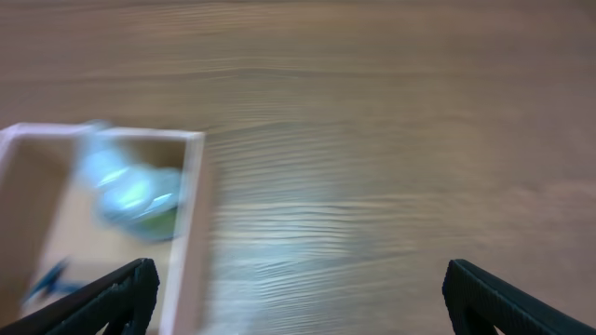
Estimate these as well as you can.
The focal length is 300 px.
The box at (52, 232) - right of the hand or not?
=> No
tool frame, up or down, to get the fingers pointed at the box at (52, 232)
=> Down
